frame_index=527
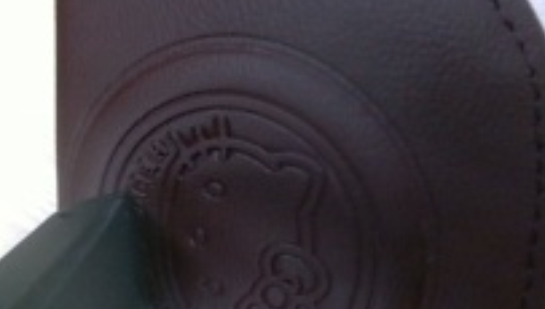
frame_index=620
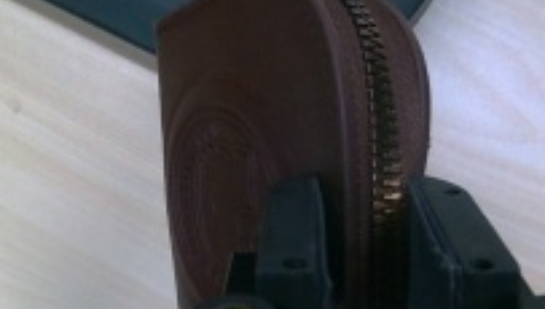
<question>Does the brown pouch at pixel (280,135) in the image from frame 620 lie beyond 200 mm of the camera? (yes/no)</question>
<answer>no</answer>
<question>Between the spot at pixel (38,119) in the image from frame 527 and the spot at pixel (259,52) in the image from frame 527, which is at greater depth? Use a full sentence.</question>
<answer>Of the spot at pixel (38,119) in the image from frame 527 and the spot at pixel (259,52) in the image from frame 527, the one sitting further away is the spot at pixel (38,119) in the image from frame 527.</answer>
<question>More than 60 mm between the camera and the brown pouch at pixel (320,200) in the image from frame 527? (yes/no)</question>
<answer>yes</answer>
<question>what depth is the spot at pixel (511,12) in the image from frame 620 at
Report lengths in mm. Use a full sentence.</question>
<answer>Relative to the camera, the spot at pixel (511,12) in the image from frame 620 sits at a depth of 231 mm.</answer>
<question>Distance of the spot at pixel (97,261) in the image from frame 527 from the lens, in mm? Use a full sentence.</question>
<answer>From the lens, the spot at pixel (97,261) in the image from frame 527 is about 77 mm away.</answer>
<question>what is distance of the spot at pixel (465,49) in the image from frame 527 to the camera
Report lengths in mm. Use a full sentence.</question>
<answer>From the look of it, the spot at pixel (465,49) in the image from frame 527 is 77 mm from the camera.</answer>
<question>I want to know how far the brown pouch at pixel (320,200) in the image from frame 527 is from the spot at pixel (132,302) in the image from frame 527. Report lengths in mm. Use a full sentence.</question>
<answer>The direct distance between the brown pouch at pixel (320,200) in the image from frame 527 and the spot at pixel (132,302) in the image from frame 527 works out to 31 mm.</answer>
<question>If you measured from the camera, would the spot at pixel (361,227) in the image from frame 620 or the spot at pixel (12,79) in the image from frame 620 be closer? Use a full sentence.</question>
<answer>Between the spot at pixel (361,227) in the image from frame 620 and the spot at pixel (12,79) in the image from frame 620, the one that comes first in depth is the spot at pixel (361,227) in the image from frame 620.</answer>
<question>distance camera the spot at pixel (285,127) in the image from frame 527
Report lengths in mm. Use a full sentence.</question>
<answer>The spot at pixel (285,127) in the image from frame 527 is at a depth of 87 mm.</answer>
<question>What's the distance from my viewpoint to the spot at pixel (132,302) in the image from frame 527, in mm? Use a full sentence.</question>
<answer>Looking through the camera, the spot at pixel (132,302) in the image from frame 527 is about 86 mm away.</answer>
